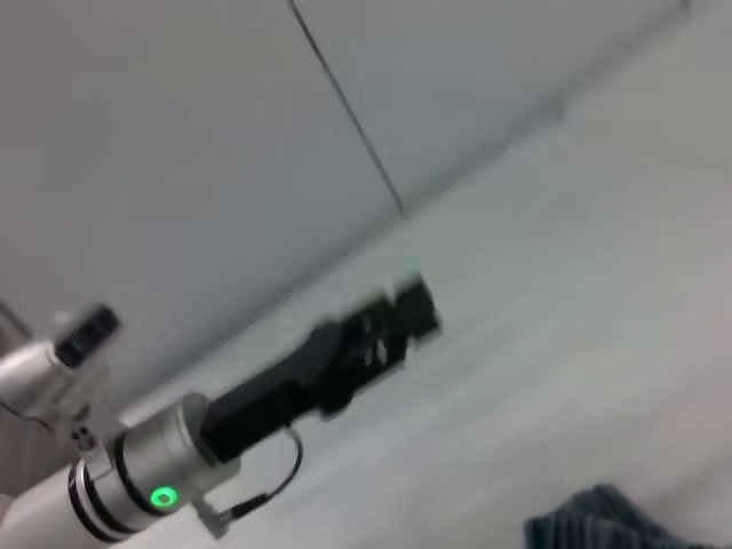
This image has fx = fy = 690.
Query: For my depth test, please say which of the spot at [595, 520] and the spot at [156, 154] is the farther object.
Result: The spot at [156, 154].
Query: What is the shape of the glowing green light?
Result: A rounded ring
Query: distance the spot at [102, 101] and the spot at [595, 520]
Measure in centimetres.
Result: I'd say 53.4 centimeters.
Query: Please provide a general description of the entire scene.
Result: A silver robotic arm with a black gripper extends from the lower left over a pale surface, and the view is tilted and somewhat blurry. A grey panelled background fills the upper left. A piece of dark blue-green, ribbed material is partly visible at the lower right.
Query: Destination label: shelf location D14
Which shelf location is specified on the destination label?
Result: The specified shelf location is D14.
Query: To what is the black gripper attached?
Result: The end of a silver cylindrical arm
